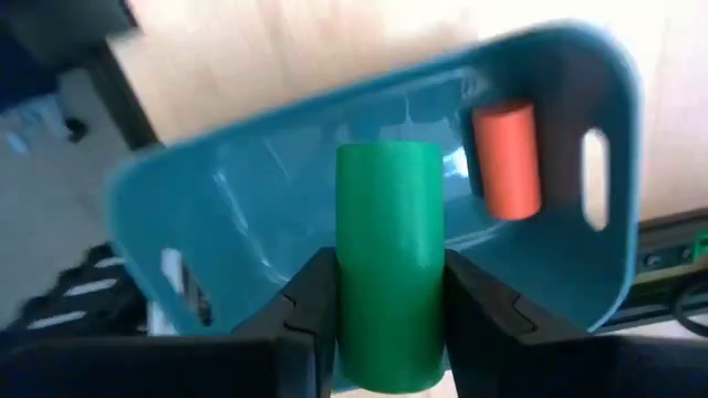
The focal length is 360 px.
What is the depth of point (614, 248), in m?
0.172
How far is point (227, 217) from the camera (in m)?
0.231
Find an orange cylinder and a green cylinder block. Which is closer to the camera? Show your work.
Orange cylinder: at (508, 160), depth ≈ 20.1 cm
Green cylinder block: at (389, 221), depth ≈ 8.2 cm
Comparison: 8.2 < 20.1
Closer to the camera: green cylinder block
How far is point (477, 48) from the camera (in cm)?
16.2
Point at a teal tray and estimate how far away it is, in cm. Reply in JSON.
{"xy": [277, 189], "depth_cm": 22.8}
